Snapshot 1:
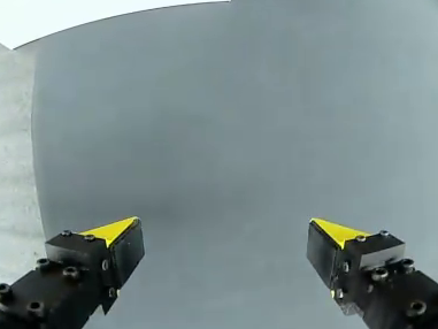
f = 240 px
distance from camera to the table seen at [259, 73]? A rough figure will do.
281 mm
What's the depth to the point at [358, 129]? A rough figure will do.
282 mm
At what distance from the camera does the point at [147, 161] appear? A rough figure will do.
275 mm
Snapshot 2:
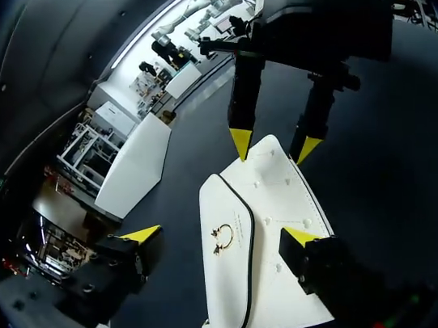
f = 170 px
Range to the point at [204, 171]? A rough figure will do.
382 mm
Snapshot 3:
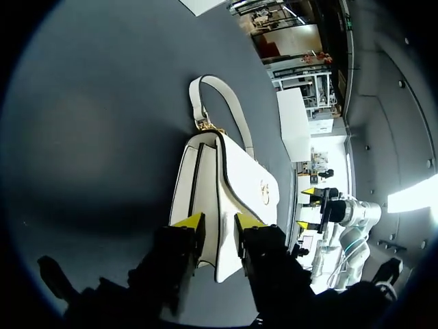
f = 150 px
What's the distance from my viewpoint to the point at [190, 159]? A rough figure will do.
150 mm
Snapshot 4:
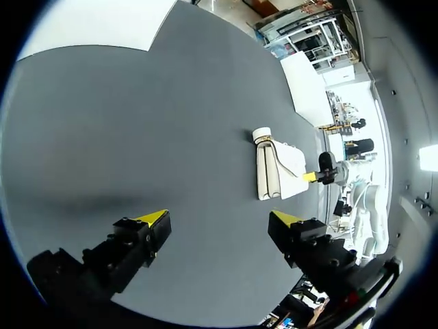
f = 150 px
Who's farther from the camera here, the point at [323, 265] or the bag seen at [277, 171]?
the bag seen at [277, 171]
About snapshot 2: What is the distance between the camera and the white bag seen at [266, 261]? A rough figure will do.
123 mm
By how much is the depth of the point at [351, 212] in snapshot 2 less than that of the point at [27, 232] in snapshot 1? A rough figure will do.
132 mm
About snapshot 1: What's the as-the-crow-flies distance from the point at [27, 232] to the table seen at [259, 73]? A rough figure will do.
400 mm
